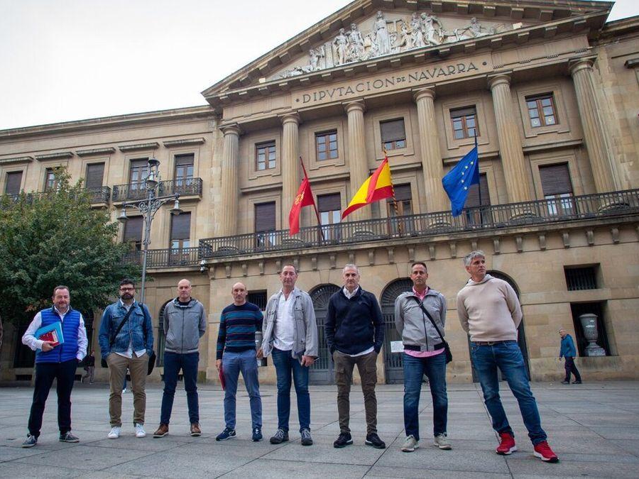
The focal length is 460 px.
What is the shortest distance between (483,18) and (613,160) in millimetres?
8742

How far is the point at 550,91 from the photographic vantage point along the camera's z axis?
20818 millimetres

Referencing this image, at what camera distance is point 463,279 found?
17302mm

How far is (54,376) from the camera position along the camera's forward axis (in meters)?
5.60

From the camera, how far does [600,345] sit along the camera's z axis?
16.4 metres

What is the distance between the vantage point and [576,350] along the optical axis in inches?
589

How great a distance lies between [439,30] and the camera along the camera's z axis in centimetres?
2171

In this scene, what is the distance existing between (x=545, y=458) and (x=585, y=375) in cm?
1369

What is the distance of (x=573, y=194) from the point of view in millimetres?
19325

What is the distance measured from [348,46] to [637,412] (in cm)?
2004

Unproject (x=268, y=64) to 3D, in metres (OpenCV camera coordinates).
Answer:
(-2.67, -9.01, 23.43)

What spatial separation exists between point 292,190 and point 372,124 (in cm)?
513

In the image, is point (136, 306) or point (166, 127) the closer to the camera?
point (136, 306)

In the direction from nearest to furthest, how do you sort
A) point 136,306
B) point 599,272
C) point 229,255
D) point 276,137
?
point 136,306, point 599,272, point 229,255, point 276,137

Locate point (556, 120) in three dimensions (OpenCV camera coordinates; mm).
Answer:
(10349, -5217, 20495)

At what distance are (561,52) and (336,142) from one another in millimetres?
10399

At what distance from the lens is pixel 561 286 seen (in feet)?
54.6

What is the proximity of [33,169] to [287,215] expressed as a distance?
16583 millimetres

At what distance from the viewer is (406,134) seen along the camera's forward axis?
72.0 ft

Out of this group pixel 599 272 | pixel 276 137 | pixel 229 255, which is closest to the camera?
pixel 599 272

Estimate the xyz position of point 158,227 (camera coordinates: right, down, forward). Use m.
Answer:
(-8.65, -0.65, 24.23)

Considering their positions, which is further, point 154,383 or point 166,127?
point 166,127

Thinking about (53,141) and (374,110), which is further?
(53,141)
